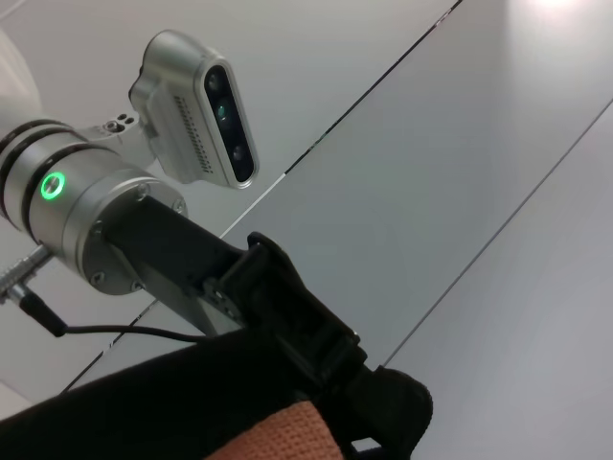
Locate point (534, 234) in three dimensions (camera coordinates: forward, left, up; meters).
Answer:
(0.729, -0.277, -0.004)

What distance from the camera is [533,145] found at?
810mm

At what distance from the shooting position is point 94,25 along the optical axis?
76.4 centimetres

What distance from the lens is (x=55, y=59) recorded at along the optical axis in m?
0.750

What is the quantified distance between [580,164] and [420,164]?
217 millimetres

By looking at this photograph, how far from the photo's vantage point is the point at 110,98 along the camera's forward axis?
79.7 cm

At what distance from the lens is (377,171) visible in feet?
2.949

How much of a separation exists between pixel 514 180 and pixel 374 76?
347 mm

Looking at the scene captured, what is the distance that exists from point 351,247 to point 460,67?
0.372m

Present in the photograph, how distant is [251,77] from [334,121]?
6.74 inches

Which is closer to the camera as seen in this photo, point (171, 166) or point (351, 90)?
point (171, 166)

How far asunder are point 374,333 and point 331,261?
0.143m

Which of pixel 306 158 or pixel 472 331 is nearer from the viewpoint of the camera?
pixel 472 331

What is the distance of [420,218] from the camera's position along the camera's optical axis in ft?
2.668

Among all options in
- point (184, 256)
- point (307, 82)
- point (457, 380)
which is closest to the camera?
point (184, 256)

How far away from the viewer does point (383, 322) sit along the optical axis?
28.90 inches

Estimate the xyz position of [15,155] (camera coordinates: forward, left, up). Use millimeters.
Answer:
(266, 135, 34)

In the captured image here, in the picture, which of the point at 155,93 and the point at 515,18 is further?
the point at 515,18

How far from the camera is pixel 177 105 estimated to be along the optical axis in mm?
285

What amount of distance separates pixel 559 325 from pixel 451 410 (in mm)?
152

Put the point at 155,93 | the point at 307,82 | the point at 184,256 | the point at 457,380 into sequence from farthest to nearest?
the point at 307,82, the point at 457,380, the point at 155,93, the point at 184,256

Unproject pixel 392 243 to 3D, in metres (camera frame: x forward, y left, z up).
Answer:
(0.806, -0.110, -0.018)

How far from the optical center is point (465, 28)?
3.321 feet
